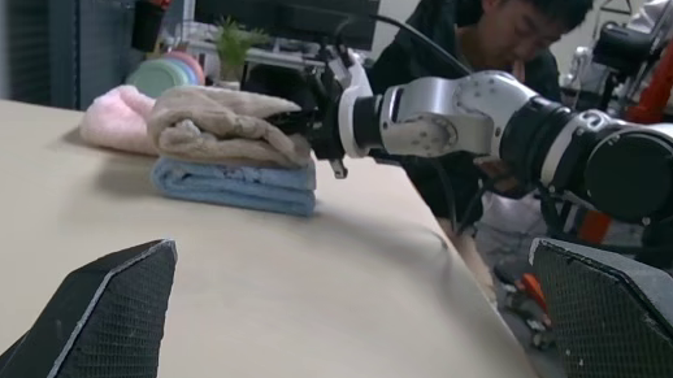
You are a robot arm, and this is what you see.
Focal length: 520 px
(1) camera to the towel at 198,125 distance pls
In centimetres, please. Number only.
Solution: 46.4
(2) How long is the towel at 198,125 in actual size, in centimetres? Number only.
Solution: 12.0
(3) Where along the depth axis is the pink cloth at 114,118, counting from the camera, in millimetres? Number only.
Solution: 581
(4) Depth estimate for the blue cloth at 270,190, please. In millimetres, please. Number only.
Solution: 476
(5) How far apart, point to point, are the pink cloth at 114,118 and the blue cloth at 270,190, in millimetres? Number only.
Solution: 229
